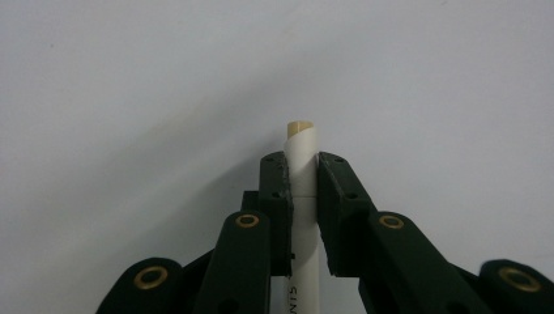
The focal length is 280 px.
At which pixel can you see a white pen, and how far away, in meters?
(301,196), 0.097 meters

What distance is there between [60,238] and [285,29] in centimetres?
14.6

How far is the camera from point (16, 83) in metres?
0.134

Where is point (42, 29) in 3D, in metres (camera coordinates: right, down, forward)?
(-0.119, -0.065, 0.143)

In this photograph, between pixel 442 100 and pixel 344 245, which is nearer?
pixel 344 245

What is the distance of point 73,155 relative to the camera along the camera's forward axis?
0.127 metres

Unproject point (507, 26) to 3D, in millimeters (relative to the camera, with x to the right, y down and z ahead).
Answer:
(141, -80, 172)

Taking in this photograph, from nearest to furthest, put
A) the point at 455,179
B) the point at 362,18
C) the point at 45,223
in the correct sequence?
the point at 45,223
the point at 455,179
the point at 362,18

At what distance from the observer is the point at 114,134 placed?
131 mm

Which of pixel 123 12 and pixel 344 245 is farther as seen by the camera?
pixel 123 12

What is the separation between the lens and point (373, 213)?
75mm

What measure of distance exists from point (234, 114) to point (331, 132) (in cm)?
4.9

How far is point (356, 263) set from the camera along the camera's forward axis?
7.7 centimetres

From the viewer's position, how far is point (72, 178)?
124 mm

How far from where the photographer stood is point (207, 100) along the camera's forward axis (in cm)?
14.0

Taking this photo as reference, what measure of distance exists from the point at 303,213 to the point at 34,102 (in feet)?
0.444

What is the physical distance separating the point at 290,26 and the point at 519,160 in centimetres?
14.1

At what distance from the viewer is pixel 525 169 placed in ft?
0.480
